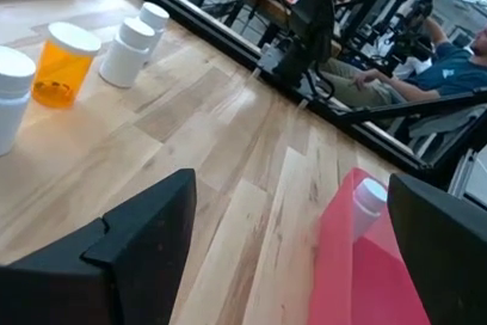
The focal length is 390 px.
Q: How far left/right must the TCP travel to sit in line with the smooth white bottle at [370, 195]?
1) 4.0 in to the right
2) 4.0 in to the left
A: 1) 4.0 in to the right
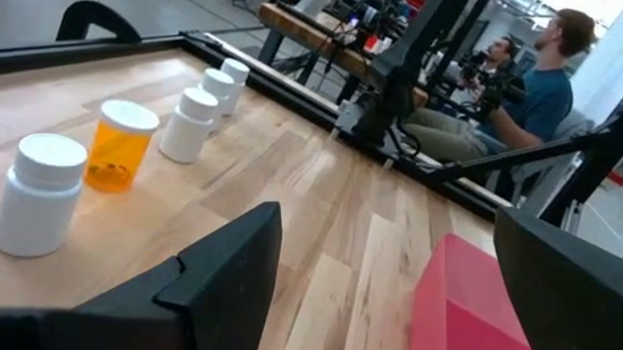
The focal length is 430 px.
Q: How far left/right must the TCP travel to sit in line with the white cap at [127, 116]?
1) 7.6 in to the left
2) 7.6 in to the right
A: 1) 7.6 in to the left
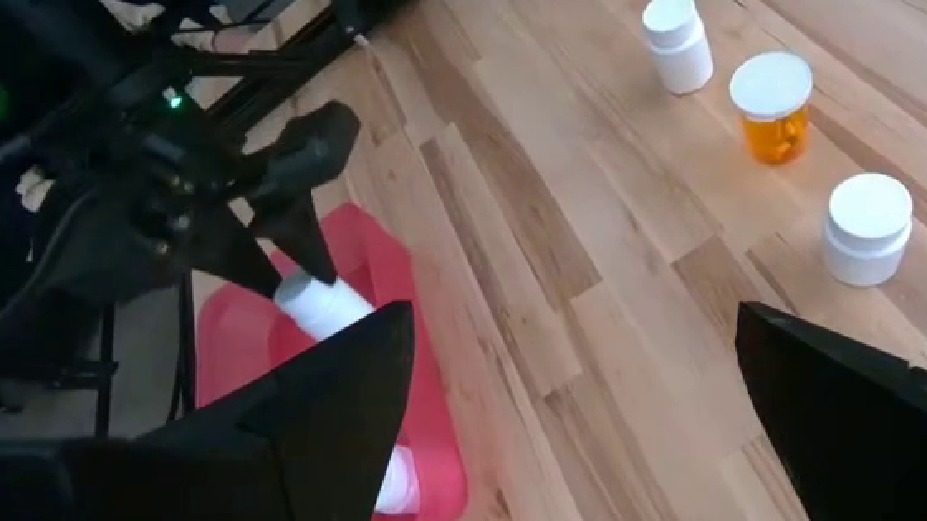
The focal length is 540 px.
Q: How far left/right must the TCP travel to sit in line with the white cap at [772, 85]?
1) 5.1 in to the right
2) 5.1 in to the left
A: 1) 5.1 in to the right
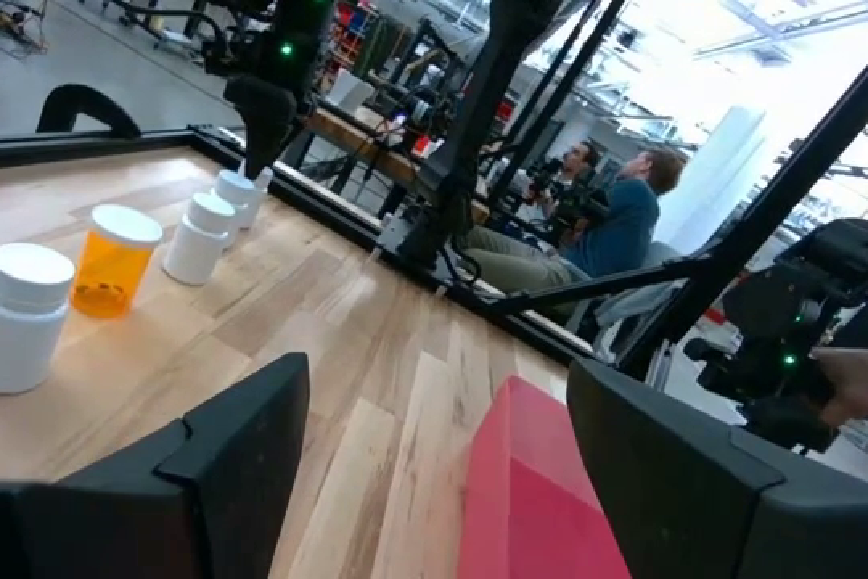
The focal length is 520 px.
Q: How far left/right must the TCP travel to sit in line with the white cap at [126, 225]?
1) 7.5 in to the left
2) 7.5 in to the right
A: 1) 7.5 in to the left
